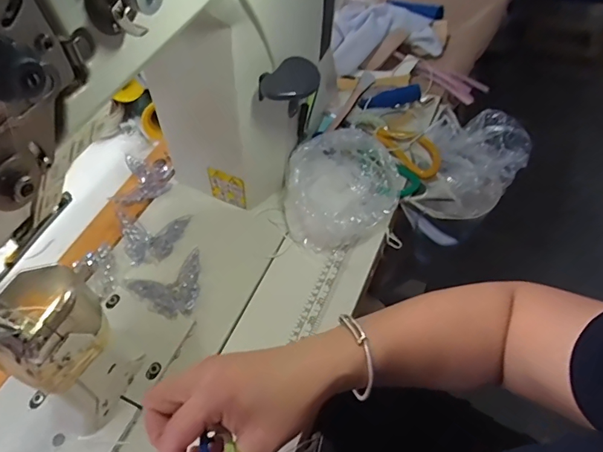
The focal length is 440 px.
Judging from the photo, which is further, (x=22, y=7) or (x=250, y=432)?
(x=250, y=432)

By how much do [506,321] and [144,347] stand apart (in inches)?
13.66

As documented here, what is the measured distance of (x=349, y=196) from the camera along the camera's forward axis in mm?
551

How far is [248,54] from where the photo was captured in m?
0.390

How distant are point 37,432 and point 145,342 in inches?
4.72

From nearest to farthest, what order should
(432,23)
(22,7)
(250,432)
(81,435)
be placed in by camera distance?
(22,7)
(250,432)
(81,435)
(432,23)

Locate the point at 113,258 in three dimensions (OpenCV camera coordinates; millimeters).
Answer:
(-219, 38, 516)

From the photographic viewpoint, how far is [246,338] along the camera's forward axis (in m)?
0.547

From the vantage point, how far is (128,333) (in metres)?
0.466

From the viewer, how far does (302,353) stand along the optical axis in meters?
0.302

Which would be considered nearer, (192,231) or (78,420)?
(78,420)

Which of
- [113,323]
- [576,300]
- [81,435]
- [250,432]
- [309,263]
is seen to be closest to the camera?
[250,432]

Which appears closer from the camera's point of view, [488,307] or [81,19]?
[81,19]

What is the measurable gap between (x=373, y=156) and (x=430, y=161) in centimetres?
10.0

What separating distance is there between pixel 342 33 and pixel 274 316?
466 millimetres

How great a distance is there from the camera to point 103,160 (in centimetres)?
64.7

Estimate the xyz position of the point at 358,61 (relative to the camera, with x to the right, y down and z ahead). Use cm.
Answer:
(9.4, -27.0, 72.8)

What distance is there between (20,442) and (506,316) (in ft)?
1.466

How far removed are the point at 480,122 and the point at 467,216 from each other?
125mm

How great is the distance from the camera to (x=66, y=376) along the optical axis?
1.095ft

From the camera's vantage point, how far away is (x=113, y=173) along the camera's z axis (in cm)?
61.9

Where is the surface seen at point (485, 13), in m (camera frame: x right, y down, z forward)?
(0.306, -0.353, 0.736)

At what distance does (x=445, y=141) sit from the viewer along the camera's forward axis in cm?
61.6
